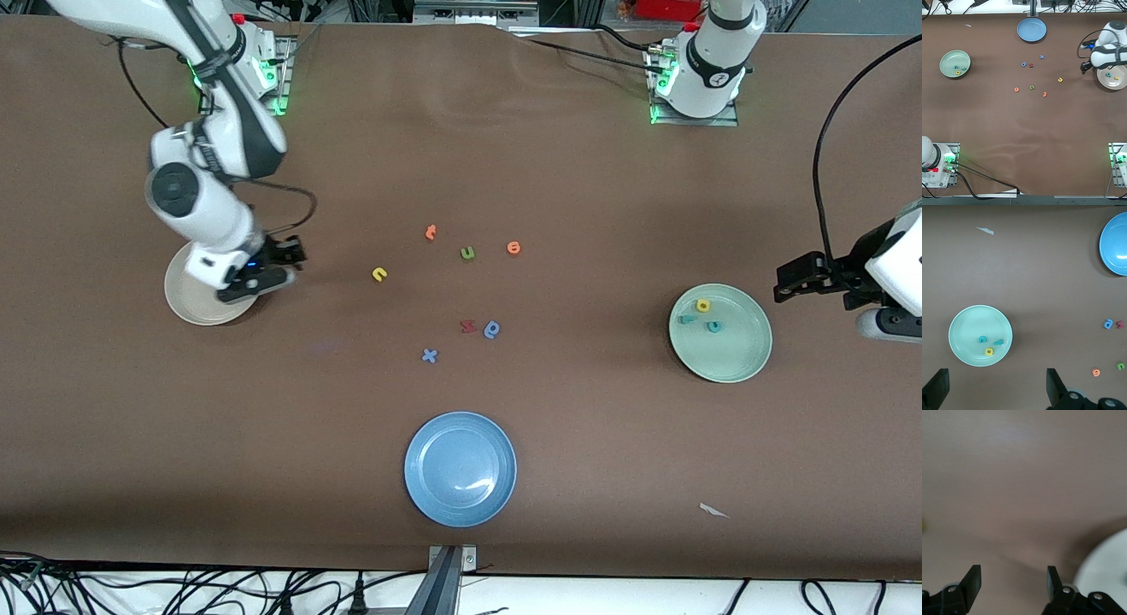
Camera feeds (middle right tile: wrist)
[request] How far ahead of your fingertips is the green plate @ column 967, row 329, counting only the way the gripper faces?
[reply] Roughly 0.367 m.
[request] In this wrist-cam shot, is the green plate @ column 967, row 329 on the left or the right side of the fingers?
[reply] Left.
